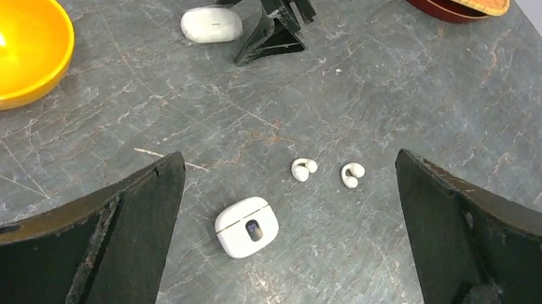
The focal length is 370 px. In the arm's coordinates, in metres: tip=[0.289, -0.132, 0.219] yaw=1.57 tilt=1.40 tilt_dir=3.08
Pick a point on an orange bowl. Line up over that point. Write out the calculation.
Orange bowl: pixel (31, 25)
Spot straight below the gripper: (211, 243)
Offset right in the picture ≈ -0.176 m
Offset up in the picture ≈ 0.160 m
Picture right, in the arm's axes = (cos(yaw), sin(yaw)) = (cos(1.57), sin(1.57)) = (0.001, 1.000)
Picture up, in the arm's axes = (-sin(yaw), cos(yaw)) = (-1.000, 0.001)
Move = offset right · picture right + offset up · picture up = -0.176 · (0.001, 1.000) + 0.160 · (-1.000, 0.001) = (-0.160, -0.176) m
New position = tip + move = (0.289, -0.132) + (-0.160, -0.176) = (0.129, -0.308) m
Length of the move = √((-0.160)² + (-0.176)²) = 0.238 m
Already lined up (within 0.02 m)? 0.238 ≥ 0.02, so no
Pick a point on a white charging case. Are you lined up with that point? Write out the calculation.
White charging case: pixel (246, 226)
Spot straight below the gripper: (211, 243)
Offset right in the picture ≈ 0.026 m
Offset up in the picture ≈ 0.012 m
Picture right, in the arm's axes = (cos(yaw), sin(yaw)) = (cos(1.57), sin(1.57)) = (0.001, 1.000)
Picture up, in the arm's axes = (-sin(yaw), cos(yaw)) = (-1.000, 0.001)
Move = offset right · picture right + offset up · picture up = 0.026 · (0.001, 1.000) + 0.012 · (-1.000, 0.001) = (-0.012, 0.026) m
New position = tip + move = (0.289, -0.132) + (-0.012, 0.026) = (0.277, -0.106) m
Length of the move = √((-0.012)² + 0.026²) = 0.029 m
Lined up (within 0.02 m)? 0.029 ≥ 0.02, so no
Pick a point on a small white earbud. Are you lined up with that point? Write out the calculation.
Small white earbud: pixel (302, 167)
Spot straight below the gripper: (211, 243)
Offset right in the picture ≈ 0.083 m
Offset up in the picture ≈ 0.077 m
Picture right, in the arm's axes = (cos(yaw), sin(yaw)) = (cos(1.57), sin(1.57)) = (0.001, 1.000)
Picture up, in the arm's axes = (-sin(yaw), cos(yaw)) = (-1.000, 0.001)
Move = offset right · picture right + offset up · picture up = 0.083 · (0.001, 1.000) + 0.077 · (-1.000, 0.001) = (-0.077, 0.083) m
New position = tip + move = (0.289, -0.132) + (-0.077, 0.083) = (0.212, -0.049) m
Length of the move = √((-0.077)² + 0.083²) = 0.113 m
Lined up (within 0.02 m)? 0.113 ≥ 0.02, so no
